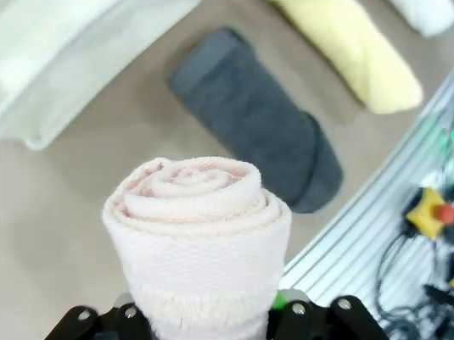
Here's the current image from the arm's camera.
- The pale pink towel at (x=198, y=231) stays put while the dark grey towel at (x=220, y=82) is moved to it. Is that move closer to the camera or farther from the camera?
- Closer.
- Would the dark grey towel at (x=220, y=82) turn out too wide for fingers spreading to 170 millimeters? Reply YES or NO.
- NO.
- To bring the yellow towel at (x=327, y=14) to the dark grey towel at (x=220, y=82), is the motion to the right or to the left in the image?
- Left.
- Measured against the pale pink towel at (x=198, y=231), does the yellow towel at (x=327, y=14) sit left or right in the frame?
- Right.
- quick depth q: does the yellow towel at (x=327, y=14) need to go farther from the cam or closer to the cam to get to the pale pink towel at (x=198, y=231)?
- Closer.
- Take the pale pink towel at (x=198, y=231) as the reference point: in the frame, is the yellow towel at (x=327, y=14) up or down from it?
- Up.
